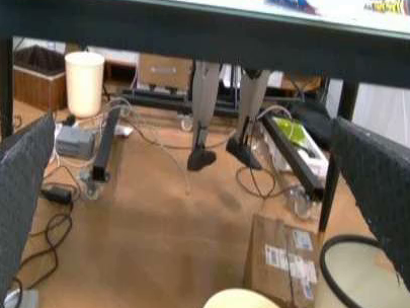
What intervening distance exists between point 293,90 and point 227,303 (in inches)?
80.07

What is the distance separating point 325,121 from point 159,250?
150.0cm

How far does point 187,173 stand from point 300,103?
3.652 feet

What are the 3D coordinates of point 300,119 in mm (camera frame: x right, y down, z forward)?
(634, -179, 2291)

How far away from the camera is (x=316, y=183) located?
1.55 m

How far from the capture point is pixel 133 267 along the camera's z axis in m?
1.18

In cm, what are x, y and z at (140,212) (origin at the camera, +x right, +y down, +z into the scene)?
(-28.2, 18.9, 141.9)

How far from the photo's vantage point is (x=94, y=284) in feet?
3.55

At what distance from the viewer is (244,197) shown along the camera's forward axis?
1.67m

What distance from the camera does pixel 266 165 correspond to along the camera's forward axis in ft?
6.47

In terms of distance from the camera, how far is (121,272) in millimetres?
1152

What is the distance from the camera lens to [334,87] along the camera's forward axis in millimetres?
2508

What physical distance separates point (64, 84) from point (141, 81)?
0.52 meters

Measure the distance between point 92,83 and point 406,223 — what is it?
2010mm

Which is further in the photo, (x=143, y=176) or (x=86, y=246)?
(x=143, y=176)

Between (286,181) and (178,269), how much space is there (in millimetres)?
861

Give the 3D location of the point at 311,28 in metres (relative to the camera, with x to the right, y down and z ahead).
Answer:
(0.102, -0.091, 0.327)

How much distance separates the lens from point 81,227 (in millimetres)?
1271

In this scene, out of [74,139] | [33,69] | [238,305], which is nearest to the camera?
[238,305]

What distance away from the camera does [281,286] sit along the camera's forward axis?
3.076 feet

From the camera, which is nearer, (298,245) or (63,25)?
(63,25)

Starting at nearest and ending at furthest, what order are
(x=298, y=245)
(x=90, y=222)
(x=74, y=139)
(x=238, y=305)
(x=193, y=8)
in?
(x=193, y=8)
(x=238, y=305)
(x=298, y=245)
(x=90, y=222)
(x=74, y=139)

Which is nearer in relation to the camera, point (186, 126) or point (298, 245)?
point (298, 245)
